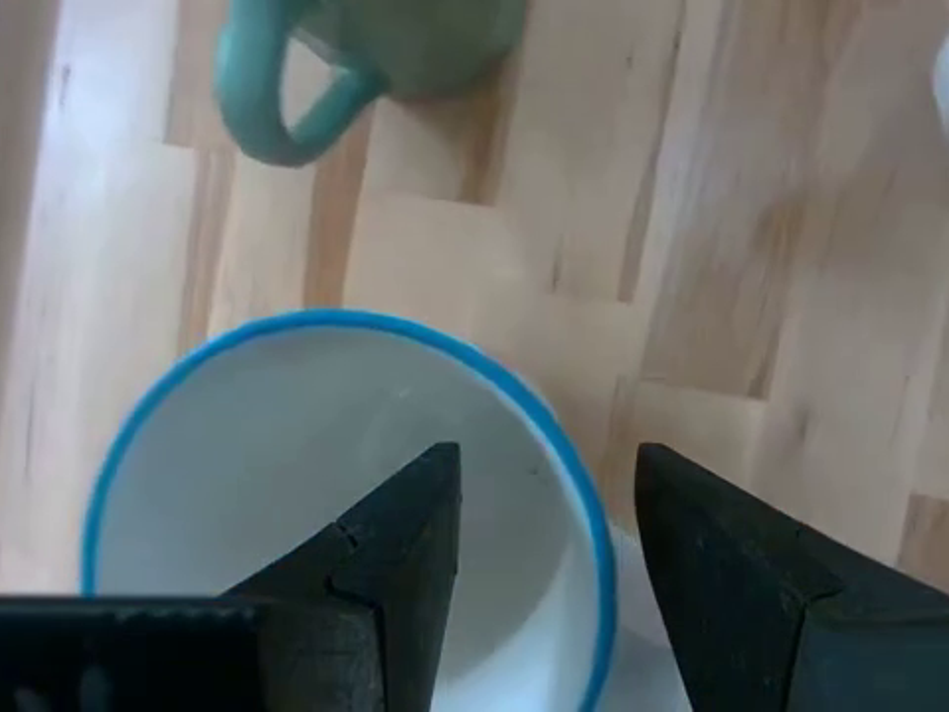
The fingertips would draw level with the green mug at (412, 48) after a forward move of 8 cm.
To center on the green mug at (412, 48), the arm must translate left.
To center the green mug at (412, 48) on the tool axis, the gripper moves 3 cm to the left and 7 cm up.
